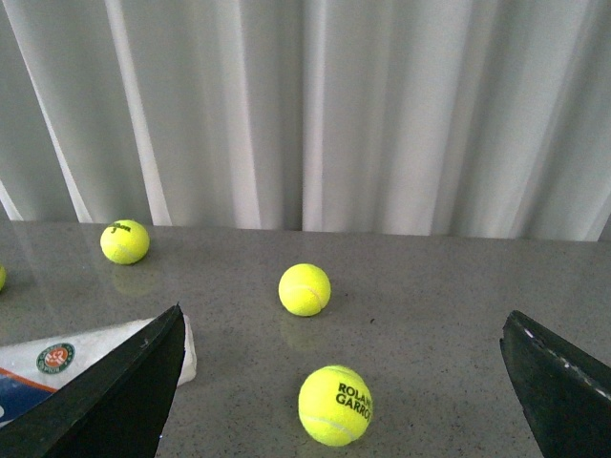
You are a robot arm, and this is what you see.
- Along the approach vector, what's the offset from the TCP to the ball at (336, 405) in cm?
= 12.9
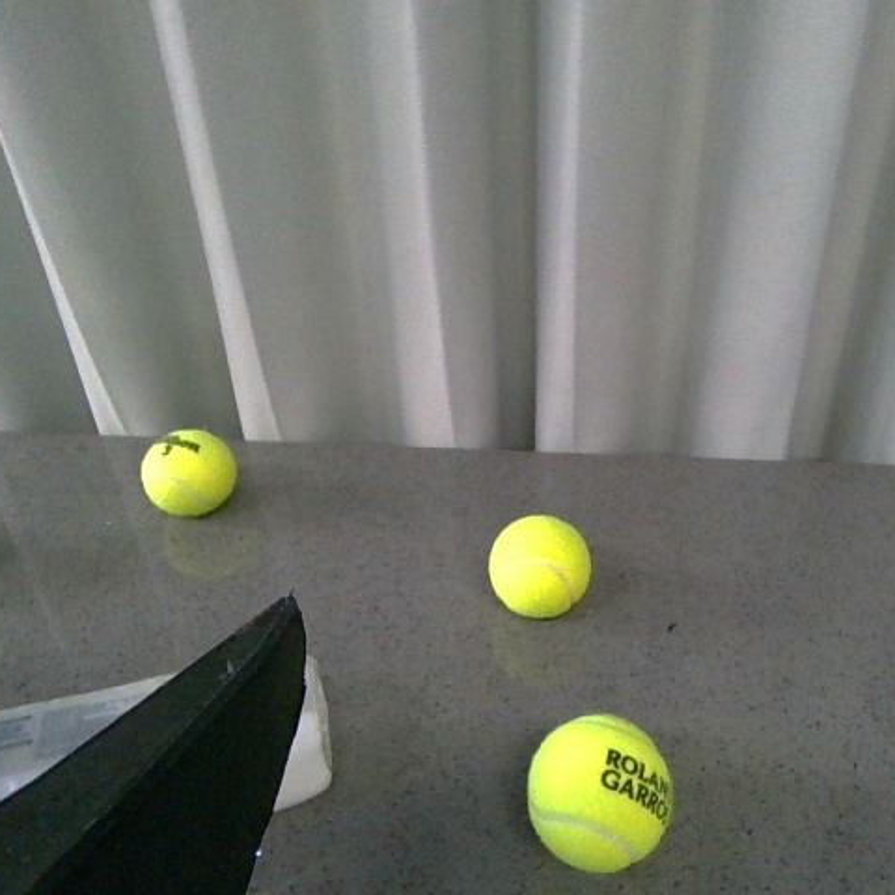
- Along the approach vector, what's the offset from the TCP to the ball at (601, 787) in cm?
= 13.1
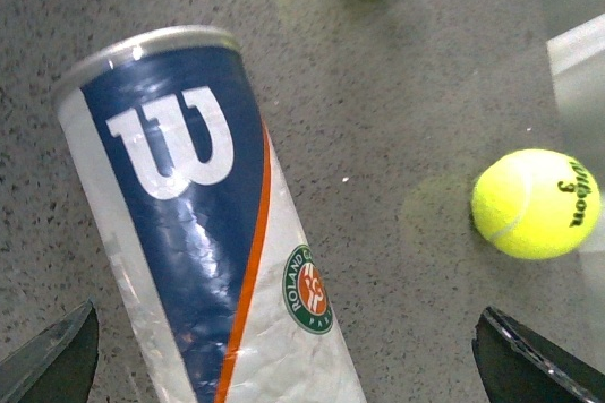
- Along the approach vector, what's the offset from the TCP to the can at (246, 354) in cm?
= 1.6
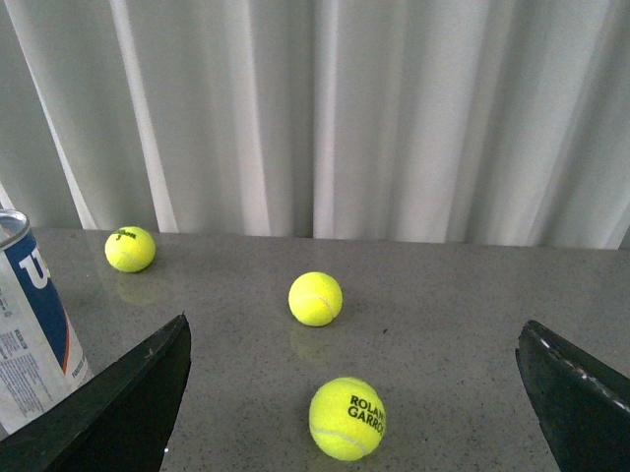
- Along the approach vector, what's the offset from the TCP to the can in cm?
= 13.0
